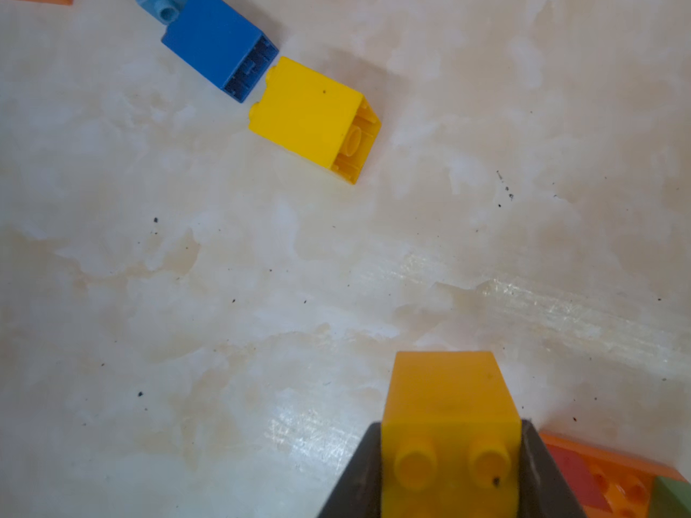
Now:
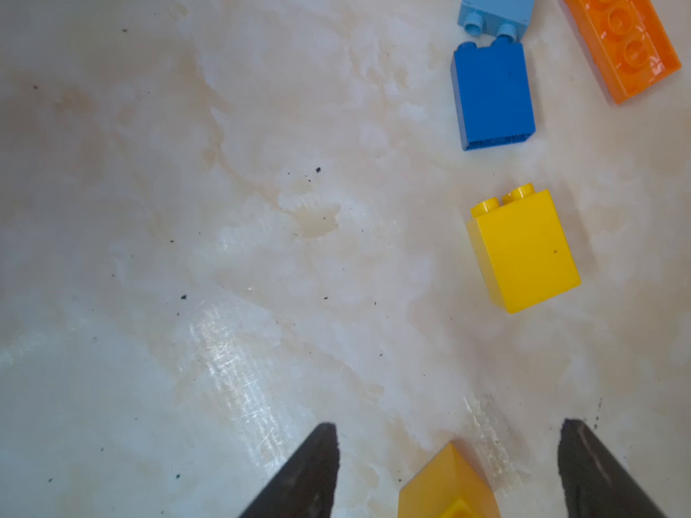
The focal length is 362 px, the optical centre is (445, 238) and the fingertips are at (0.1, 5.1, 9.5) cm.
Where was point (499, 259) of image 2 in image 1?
[293, 139]
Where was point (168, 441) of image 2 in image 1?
[211, 501]
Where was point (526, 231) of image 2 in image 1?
[291, 100]
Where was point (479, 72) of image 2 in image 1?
[185, 34]
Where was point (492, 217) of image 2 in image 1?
[259, 116]
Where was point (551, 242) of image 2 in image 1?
[317, 88]
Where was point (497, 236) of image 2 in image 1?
[273, 125]
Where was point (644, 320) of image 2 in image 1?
[480, 82]
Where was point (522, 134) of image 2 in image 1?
[258, 44]
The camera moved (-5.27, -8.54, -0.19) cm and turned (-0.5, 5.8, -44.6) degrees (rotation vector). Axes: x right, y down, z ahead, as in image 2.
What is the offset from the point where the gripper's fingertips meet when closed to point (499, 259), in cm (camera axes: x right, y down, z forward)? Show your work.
Match in image 1: (293, 139)
Lens distortion: small
With the camera's turn undone = (293, 139) rotated by (0.5, -5.8, 44.6) degrees = (372, 37)
Disparity in y = 37 - 259 = -222 px
Pixels from centre = 37 - 238 = -201 px
Depth = (focal length * move down - pixels from centre * move ahead) / disparity = (362 * (-8.54) - (-201) * (-0.19)) / (-222) = (-3091.48 - 38.19) / (-222) = -3129.67 / (-222) = 14.1 cm
Right of the camera = (x - centre x) * depth / focal length = (499 - 445) * 14.1 / 362 = 2.1 cm
Down from the camera = (y - centre y) * depth / focal length = (259 - 238) * 14.1 / 362 = 0.8 cm
Offset = (right, down, depth) - fingertips = (2.1, 0.8, 14.1) - (0.1, 5.1, 9.5) = (2.0, -4.3, 4.6) cm
Would closing now pinch that exact spot? no
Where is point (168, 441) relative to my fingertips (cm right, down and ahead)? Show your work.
Match in image 1: (211, 501)
Lens distortion: small
With the camera's turn undone = (211, 501) rotated by (0.5, -5.8, 44.6) degrees = (27, 246)
Disparity in y = 246 - 441 = -195 px
Pixels from centre = 246 - 238 = 8 px
Depth = (focal length * move down - pixels from centre * move ahead) / disparity = (362 * (-8.54) - 8 * (-0.19)) / (-195) = (-3091.48 - (-1.52)) / (-195) = -3089.96 / (-195) = 15.8 cm
Right of the camera: about -12.1 cm
Down from the camera: about 8.3 cm
Offset = (right, down, depth) - fingertips = (-12.1, 8.3, 15.8) - (0.1, 5.1, 9.5) = (-12.2, 3.2, 6.3) cm
Would closing now pinch that exact spot? no
